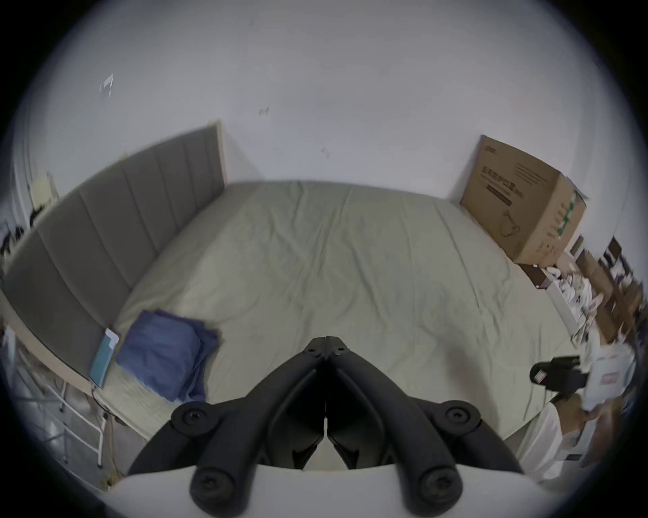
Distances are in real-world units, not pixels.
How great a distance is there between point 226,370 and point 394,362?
0.327 metres

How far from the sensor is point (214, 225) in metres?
0.651

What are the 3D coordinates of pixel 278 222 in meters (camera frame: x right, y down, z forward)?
(-0.166, -0.135, 0.673)

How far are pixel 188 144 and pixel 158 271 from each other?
535 mm

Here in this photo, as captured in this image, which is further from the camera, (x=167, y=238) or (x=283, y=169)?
(x=283, y=169)

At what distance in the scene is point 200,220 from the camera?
685 millimetres

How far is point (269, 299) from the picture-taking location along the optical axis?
0.427 m

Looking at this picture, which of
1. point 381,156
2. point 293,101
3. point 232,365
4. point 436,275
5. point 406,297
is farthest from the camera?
point 381,156

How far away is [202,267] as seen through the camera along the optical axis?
1.597ft

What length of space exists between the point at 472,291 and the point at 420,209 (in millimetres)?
524

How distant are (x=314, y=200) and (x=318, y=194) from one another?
0.229 ft

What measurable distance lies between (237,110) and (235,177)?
40.2 cm

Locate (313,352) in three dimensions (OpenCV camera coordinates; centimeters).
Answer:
(-0.5, 4.7, 9.0)

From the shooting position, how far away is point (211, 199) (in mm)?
834

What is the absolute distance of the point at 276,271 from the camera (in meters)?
0.495

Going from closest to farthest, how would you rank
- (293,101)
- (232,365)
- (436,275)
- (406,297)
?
(232,365), (406,297), (436,275), (293,101)

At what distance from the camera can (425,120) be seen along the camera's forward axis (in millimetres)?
752

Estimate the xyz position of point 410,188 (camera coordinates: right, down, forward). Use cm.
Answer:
(52.3, -43.5, 103.2)

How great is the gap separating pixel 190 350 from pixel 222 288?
186mm

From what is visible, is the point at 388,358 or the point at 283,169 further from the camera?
the point at 283,169

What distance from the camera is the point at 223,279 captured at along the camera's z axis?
0.462m

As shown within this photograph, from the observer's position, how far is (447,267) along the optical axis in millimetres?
542
